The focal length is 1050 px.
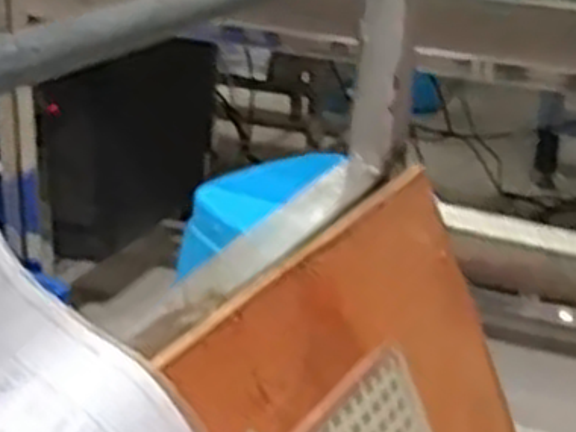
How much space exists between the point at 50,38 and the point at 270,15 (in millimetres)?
1855

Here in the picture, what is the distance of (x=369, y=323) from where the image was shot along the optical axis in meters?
0.80

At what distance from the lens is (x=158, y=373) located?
1.994 feet

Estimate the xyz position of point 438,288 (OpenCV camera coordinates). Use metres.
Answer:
(0.128, 0.062, 0.895)

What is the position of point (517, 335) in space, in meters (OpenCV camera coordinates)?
(0.462, 0.241, 2.114)

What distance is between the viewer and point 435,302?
2.938 feet

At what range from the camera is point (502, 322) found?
2.11 m

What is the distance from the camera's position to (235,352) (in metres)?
0.68

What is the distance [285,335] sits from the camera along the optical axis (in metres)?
0.72

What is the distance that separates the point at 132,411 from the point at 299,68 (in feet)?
6.23

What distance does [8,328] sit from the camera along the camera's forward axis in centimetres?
56.6

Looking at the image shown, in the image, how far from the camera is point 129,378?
1.945ft

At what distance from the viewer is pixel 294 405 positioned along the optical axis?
2.317 ft

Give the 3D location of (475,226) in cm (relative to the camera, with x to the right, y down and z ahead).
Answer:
(16.4, 1.0, 91.7)

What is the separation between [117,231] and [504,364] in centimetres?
86.0
